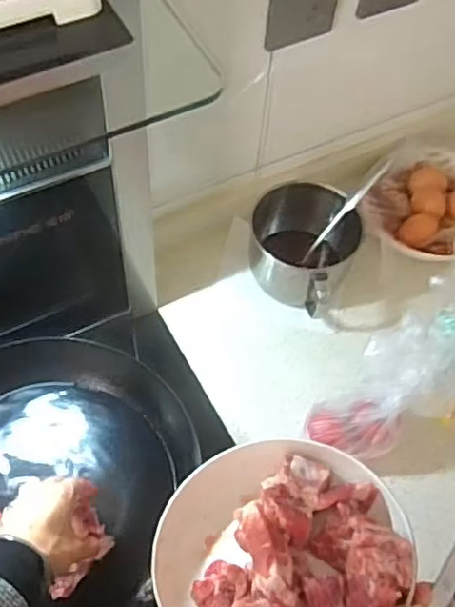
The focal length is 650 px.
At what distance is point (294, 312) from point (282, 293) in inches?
1.60

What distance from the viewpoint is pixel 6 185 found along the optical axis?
651mm

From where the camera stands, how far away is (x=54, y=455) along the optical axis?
71.8 cm

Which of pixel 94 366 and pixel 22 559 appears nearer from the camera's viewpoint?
pixel 22 559

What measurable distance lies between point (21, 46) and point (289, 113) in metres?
0.490

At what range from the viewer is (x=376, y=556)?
1.499ft

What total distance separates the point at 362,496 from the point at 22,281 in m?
0.604

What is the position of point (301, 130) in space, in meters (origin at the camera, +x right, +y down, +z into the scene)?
(0.101, -0.233, 0.974)

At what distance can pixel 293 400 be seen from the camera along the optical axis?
0.844 meters

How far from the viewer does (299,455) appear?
0.547 metres

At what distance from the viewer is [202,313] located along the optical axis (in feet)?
3.026

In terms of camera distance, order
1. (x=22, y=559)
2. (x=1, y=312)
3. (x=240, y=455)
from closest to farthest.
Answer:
1. (x=22, y=559)
2. (x=240, y=455)
3. (x=1, y=312)

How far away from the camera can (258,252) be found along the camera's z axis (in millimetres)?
897

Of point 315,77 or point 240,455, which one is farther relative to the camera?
point 315,77

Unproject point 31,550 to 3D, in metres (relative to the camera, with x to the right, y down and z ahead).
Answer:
(-0.159, 0.199, 0.498)

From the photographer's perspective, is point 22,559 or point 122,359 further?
point 122,359

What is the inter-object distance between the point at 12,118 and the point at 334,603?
1.665 ft

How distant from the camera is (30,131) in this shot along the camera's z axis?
641 millimetres

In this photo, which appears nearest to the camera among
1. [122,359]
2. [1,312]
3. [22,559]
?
[22,559]

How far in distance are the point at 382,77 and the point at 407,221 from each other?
0.220m

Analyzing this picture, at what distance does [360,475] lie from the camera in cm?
51.7

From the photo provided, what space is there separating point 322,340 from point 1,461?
45.1 cm

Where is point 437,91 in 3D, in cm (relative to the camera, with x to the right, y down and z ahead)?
(32.8, -32.4, 112.7)
